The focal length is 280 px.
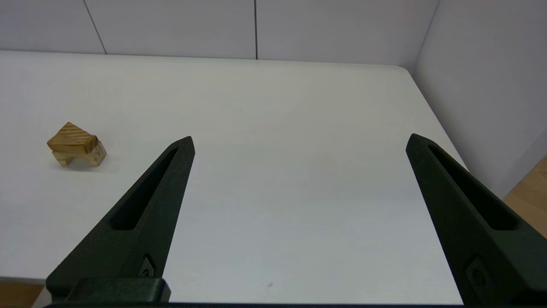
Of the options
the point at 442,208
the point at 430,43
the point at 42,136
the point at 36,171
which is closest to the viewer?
the point at 442,208

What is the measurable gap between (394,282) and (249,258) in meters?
0.167

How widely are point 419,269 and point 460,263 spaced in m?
0.278

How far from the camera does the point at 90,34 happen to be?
672 mm

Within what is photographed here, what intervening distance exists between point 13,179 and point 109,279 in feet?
1.641

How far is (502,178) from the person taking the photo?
15.82 inches

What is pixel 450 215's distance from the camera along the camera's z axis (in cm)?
9.0

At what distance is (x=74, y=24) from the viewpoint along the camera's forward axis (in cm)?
65.9

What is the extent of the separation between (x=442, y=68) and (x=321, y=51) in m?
0.265

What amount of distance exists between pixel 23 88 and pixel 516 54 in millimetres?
919

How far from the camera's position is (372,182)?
0.416 metres

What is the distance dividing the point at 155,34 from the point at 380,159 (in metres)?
0.589

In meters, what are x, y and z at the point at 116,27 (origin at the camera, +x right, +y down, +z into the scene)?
(-0.377, -0.308, 0.655)

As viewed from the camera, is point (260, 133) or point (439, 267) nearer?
point (439, 267)

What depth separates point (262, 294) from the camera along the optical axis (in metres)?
0.297

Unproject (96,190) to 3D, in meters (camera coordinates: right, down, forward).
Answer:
(-0.259, 0.050, 0.399)

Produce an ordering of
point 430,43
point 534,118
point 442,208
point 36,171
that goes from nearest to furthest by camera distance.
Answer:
point 442,208 < point 534,118 < point 36,171 < point 430,43

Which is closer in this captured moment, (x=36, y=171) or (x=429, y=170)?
(x=429, y=170)

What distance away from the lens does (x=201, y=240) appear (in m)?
0.343

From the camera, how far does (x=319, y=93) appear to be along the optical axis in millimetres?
602

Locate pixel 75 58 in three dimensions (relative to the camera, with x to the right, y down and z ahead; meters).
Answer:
(-0.517, -0.252, 0.711)

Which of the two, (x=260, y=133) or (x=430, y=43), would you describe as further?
(x=430, y=43)

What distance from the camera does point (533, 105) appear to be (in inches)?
14.18
